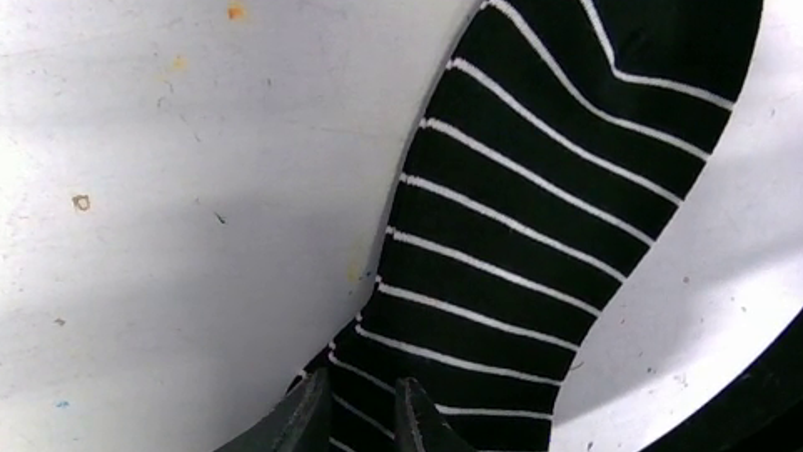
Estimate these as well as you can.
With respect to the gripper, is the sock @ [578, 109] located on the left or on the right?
right

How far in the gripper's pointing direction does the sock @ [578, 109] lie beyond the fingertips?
5.4 cm

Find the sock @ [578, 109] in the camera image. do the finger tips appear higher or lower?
lower

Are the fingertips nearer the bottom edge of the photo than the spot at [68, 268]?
yes

